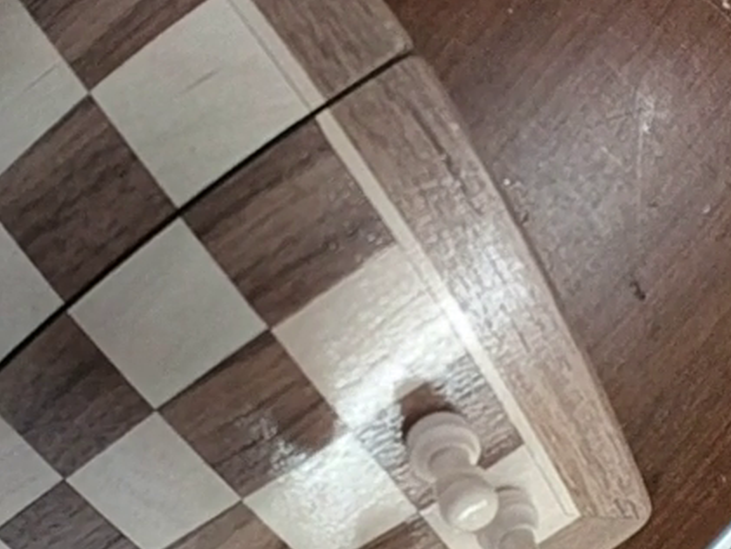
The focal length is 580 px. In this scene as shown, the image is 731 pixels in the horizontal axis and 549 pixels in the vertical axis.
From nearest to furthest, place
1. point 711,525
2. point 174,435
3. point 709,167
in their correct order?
point 174,435, point 709,167, point 711,525

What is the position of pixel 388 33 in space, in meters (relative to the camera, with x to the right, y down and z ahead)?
(0.005, -0.045, 0.104)

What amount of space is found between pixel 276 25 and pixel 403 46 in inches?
0.93

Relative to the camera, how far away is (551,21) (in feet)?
0.43

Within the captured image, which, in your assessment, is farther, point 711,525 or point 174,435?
point 711,525

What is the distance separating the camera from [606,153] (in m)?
0.14

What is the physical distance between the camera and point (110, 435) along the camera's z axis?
11.5cm

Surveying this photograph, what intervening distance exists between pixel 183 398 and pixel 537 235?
3.72 inches

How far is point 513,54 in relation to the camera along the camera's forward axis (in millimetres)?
134

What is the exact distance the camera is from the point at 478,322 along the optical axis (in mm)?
122

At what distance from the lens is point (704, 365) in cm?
16.6

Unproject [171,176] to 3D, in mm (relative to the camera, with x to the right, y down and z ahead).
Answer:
(-36, -19, 104)

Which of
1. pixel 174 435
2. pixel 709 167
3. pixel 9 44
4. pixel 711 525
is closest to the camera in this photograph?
pixel 9 44

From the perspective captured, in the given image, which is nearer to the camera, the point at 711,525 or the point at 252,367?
the point at 252,367

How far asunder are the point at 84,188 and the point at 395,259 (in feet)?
0.20

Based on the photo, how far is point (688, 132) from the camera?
0.14m

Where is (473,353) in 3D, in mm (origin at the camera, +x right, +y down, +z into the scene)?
(23, 17, 123)

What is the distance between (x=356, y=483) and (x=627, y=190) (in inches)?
4.07

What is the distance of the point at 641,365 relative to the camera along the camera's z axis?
0.529 ft

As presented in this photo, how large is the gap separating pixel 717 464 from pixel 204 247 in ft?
0.62

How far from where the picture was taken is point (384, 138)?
0.11 m

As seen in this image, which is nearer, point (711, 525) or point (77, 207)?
point (77, 207)

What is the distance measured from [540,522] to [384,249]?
85 millimetres
